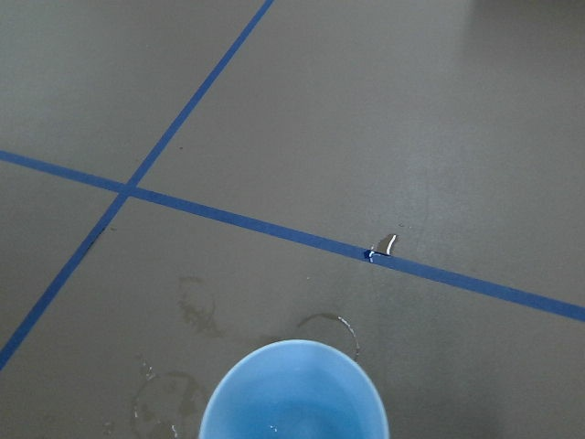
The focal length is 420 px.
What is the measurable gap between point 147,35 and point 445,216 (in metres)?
0.41

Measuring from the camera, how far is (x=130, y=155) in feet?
1.31

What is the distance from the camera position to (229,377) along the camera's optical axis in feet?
0.70

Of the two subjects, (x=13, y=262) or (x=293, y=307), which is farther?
(x=13, y=262)

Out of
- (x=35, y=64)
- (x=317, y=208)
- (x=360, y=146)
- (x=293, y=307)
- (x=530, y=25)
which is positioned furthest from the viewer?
(x=35, y=64)

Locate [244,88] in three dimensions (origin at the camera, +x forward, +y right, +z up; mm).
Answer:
(434, -50, 133)

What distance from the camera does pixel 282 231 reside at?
0.34 metres

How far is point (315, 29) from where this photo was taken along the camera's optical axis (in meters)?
0.48

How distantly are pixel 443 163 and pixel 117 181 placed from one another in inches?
11.34

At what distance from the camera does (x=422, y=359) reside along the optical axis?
0.27 meters

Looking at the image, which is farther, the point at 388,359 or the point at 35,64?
the point at 35,64

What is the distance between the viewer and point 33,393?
0.937 feet

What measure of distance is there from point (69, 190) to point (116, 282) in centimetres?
11.3

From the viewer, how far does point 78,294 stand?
1.060 feet

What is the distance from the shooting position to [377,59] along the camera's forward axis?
0.44 metres

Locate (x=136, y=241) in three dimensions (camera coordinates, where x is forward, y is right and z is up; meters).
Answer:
(0.344, -0.127, -0.020)

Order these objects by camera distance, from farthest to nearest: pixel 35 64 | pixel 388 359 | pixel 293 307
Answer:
pixel 35 64, pixel 293 307, pixel 388 359

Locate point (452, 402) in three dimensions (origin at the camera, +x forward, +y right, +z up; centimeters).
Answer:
(25.9, 9.8, -11.4)

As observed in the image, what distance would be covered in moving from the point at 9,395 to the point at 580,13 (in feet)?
2.06

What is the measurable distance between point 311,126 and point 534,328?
0.799 feet

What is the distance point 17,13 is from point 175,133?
361 mm

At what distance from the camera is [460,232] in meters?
0.32
